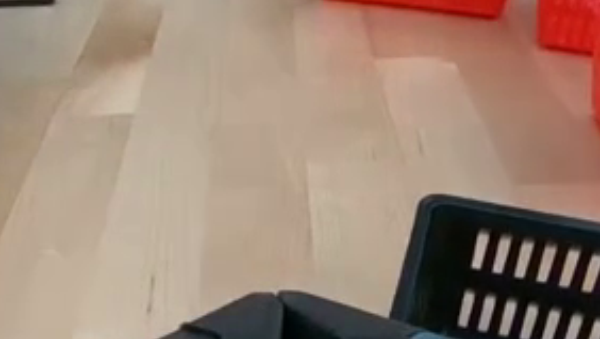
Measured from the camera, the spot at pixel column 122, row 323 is 0.255 m away.
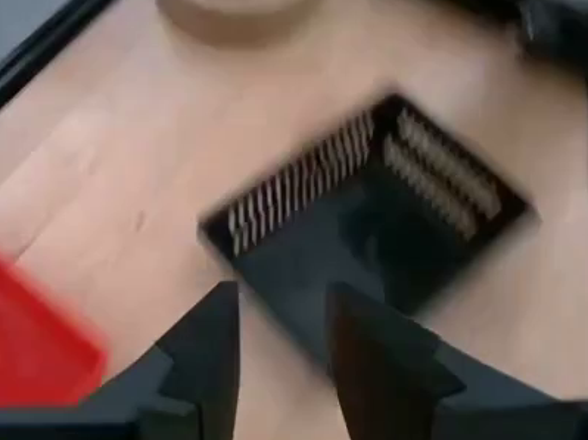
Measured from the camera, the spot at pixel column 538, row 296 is 0.313 m away.
